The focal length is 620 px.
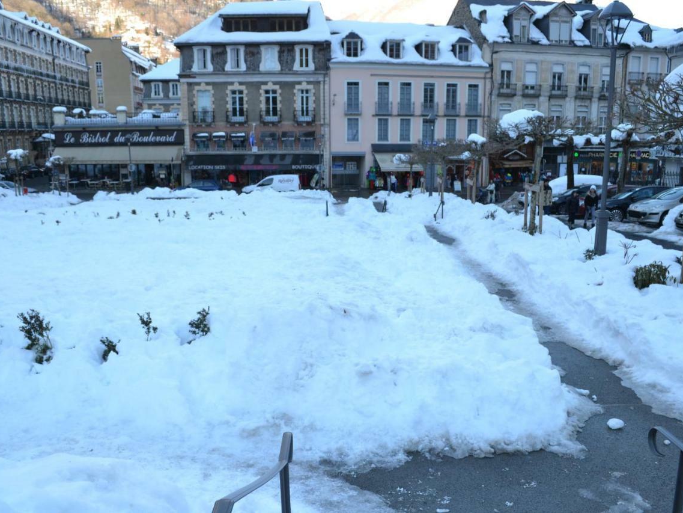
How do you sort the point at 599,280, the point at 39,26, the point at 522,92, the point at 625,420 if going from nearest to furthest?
the point at 625,420 → the point at 599,280 → the point at 522,92 → the point at 39,26

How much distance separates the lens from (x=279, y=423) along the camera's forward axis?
6411mm

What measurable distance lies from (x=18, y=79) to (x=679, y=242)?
60571mm

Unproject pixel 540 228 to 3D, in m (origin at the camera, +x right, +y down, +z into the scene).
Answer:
(5.29, -0.75, 16.37)

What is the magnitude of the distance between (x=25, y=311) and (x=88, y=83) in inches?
2964

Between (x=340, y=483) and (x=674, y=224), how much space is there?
1842cm

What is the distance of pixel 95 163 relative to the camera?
1807 inches

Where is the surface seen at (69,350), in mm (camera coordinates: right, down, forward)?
(-3207, 1105, 7352)

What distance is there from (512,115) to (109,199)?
1836 centimetres

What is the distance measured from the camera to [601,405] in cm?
716

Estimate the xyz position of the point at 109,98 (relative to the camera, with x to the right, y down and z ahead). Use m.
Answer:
(-27.23, -18.52, 72.99)

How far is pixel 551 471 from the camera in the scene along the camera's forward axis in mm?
5694

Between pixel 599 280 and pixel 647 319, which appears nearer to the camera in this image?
pixel 647 319

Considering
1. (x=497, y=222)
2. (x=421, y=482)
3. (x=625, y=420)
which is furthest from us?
(x=497, y=222)

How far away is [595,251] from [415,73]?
34.1 meters

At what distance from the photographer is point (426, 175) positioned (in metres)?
45.8

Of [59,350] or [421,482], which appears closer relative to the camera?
[421,482]

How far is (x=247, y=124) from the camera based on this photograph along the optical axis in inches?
1759

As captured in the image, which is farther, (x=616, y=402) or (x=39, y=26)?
(x=39, y=26)

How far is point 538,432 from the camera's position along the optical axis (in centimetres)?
622

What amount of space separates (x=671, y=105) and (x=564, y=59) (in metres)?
39.8

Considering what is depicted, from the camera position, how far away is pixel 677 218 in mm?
19889

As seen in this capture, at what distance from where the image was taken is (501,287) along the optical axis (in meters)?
12.8
